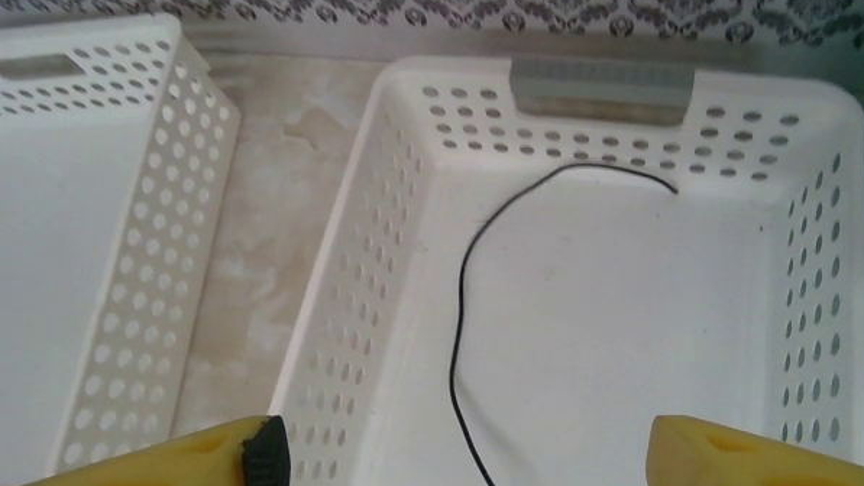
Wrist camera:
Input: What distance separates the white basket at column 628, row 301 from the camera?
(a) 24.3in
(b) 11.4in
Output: b
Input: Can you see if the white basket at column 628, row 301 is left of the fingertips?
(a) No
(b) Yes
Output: a
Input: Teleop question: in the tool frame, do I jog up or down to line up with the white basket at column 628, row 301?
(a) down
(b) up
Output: a
